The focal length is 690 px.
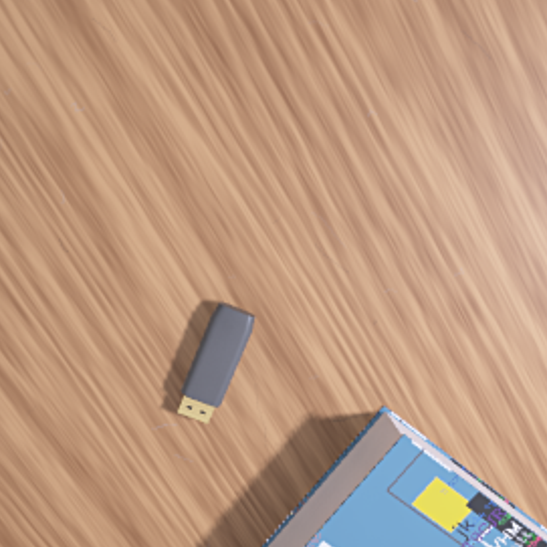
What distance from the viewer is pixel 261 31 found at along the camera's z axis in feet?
0.902

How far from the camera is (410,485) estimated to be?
0.896ft

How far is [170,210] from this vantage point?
0.282 metres

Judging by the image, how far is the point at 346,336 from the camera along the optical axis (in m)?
0.296

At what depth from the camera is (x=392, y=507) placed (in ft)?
0.899

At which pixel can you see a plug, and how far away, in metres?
(214, 362), 0.282 metres

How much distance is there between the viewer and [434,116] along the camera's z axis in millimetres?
286

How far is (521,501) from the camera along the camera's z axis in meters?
0.316
